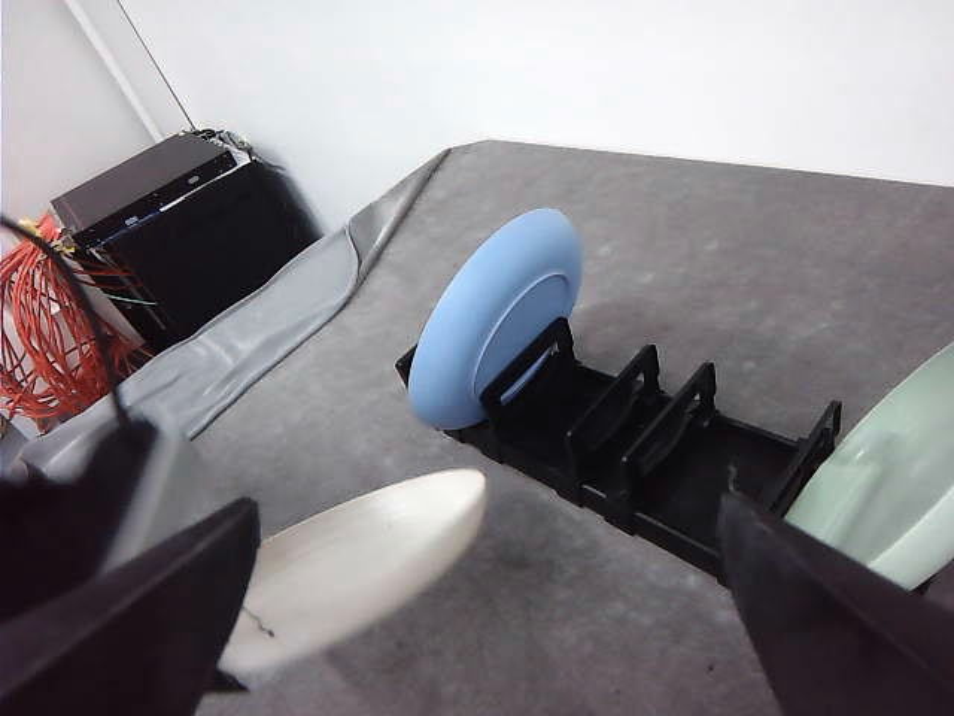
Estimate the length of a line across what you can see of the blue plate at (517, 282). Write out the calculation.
Real size ≈ 18.6 cm
Edge pixels: (414, 414), (570, 224)
Size in pixels = √((570 - 414)² + (414 - 224)²) = 246 px
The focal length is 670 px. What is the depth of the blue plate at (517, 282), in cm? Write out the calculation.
Distance = focal length · real size / size in pixels = 670 · 18.6 / 246 = 50.7 cm
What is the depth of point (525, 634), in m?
0.45
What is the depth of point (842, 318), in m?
0.57
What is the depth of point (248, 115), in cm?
171.1
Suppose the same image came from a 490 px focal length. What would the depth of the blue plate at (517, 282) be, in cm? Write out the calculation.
Distance = focal length · real size / size in pixels = 490 · 18.6 / 246 = 37.0 cm
